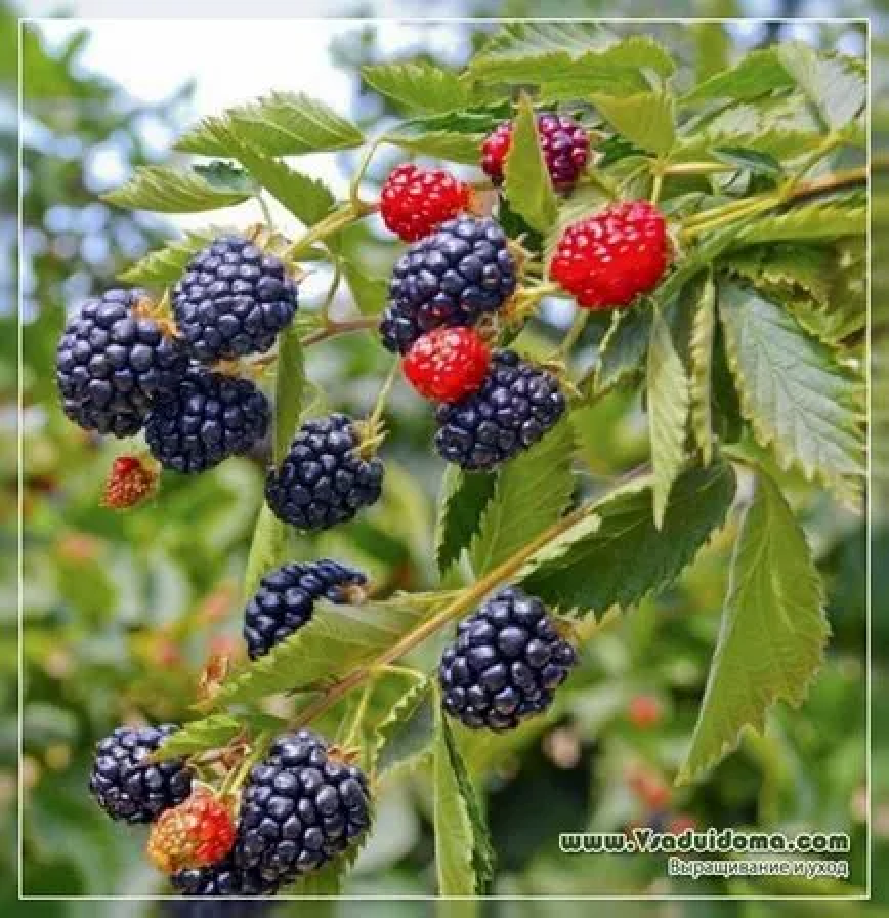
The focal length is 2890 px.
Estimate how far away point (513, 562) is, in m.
0.530
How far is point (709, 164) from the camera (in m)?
0.508
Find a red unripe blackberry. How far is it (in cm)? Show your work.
Location: (613, 255)
Endpoints: (564, 287), (664, 222)
Span in pixels = √((664 - 564)² + (287 - 222)²) = 119 px
Physical span ≈ 2.0 cm
Distance = focal length × physical span / span in pixels = 2890 × 2.0 / 119 = 48.6 cm
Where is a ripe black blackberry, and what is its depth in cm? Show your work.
Location: (300, 810)
Endpoints: (259, 871), (332, 761)
Span in pixels = √((332 - 259)² + (871 - 761)²) = 132 px
Physical span ≈ 2.4 cm
Distance = focal length × physical span / span in pixels = 2890 × 2.4 / 132 = 52.5 cm
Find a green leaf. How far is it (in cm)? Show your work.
Location: (760, 630)
Endpoints: (695, 777), (777, 486)
Span in pixels = √((777 - 695)² + (777 - 486)²) = 302 px
Physical span ≈ 5.6 cm
Distance = focal length × physical span / span in pixels = 2890 × 5.6 / 302 = 53.6 cm
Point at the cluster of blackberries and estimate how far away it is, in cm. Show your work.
Location: (242, 828)
Endpoints: (93, 794), (369, 824)
Span in pixels = √((369 - 93)² + (824 - 794)²) = 278 px
Physical span ≈ 5.0 cm
Distance = focal length × physical span / span in pixels = 2890 × 5.0 / 278 = 52.0 cm
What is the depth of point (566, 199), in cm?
51.2
